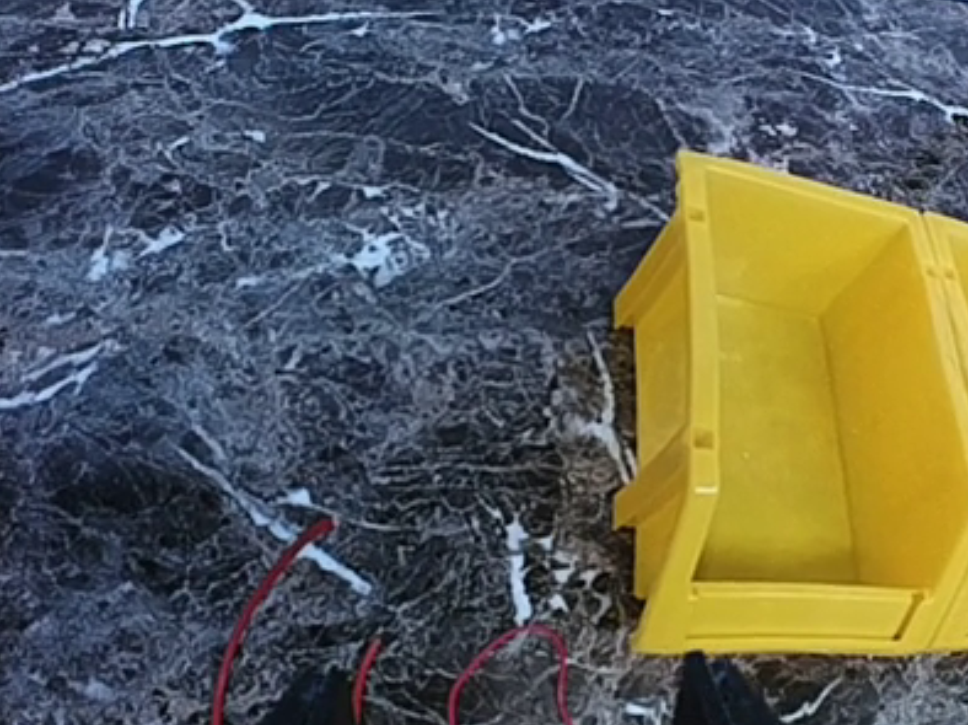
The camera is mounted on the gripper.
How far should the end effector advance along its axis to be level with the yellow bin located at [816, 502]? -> approximately 20 cm
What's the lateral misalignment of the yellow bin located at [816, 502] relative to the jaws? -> 13 cm to the right
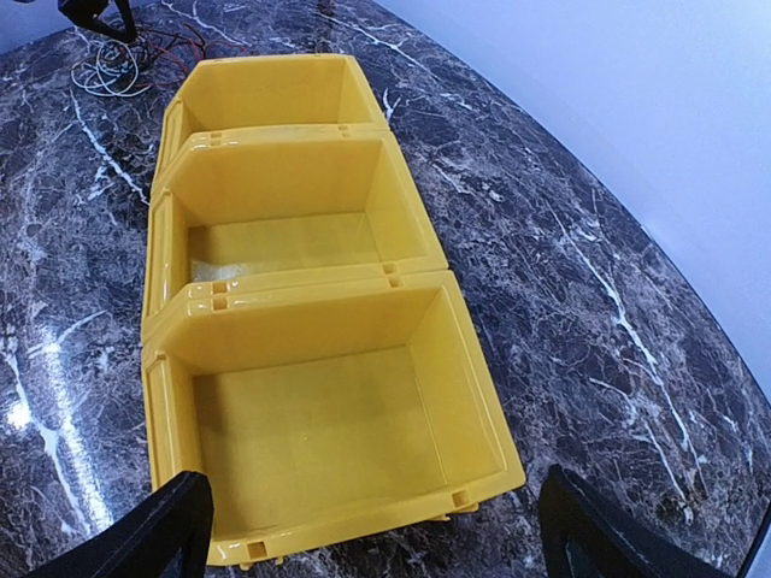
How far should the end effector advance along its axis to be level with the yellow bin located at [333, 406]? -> approximately 13 cm
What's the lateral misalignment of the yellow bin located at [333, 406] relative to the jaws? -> 3 cm to the left
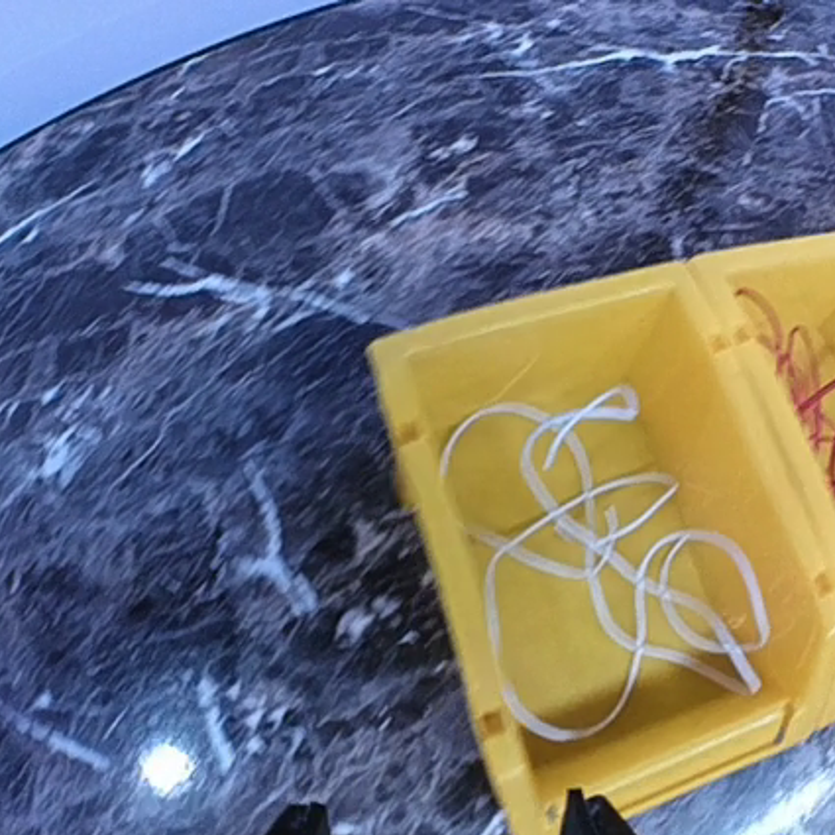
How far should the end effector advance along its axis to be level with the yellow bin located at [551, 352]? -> approximately 17 cm
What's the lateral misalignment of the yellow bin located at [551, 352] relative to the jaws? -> 4 cm to the right
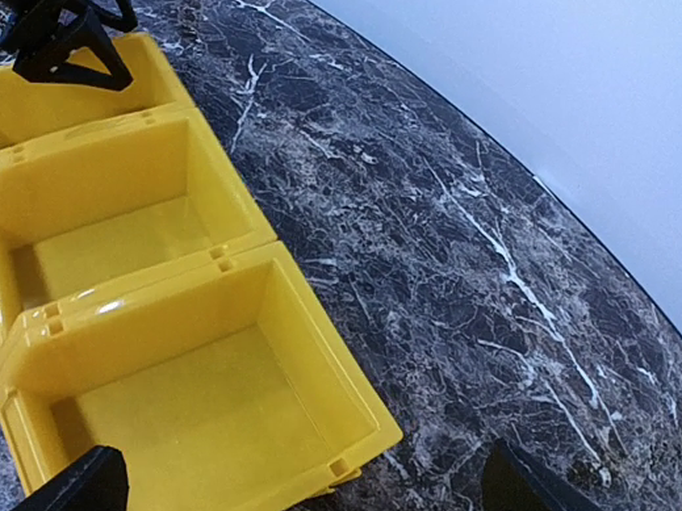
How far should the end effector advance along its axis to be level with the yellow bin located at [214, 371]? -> approximately 15 cm
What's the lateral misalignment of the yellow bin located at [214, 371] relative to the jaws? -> 6 cm to the left
